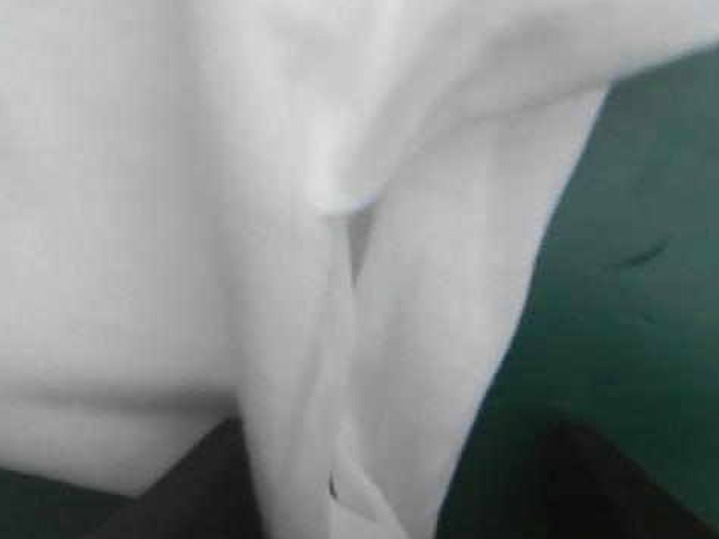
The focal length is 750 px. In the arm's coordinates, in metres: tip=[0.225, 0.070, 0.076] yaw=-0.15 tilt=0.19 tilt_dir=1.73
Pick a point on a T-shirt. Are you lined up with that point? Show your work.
T-shirt: at (370, 524)
Going straight down, the gripper lands at: (407, 474)
Error right in the picture: about -0.005 m
Error up in the picture: about -0.001 m
Picture right, in the arm's axes = (cos(yaw), sin(yaw)) = (cos(-0.15), sin(-0.15)) = (0.989, -0.149)
Picture up, in the arm's axes = (-sin(yaw), cos(yaw)) = (0.149, 0.989)
Move = error right * picture right + error up * picture up = -0.005 * (0.989, -0.149) + (-0.001) * (0.149, 0.989) = (-0.005, 0.000) m
Target = tip + move = (0.225, 0.070) + (-0.005, 0.000) = (0.220, 0.070) m
Distance to move = sqrt((-0.005)^2 + 0.000^2) = 0.005 m
Lined up (within 0.02 m)? 0.005 < 0.02, so yes
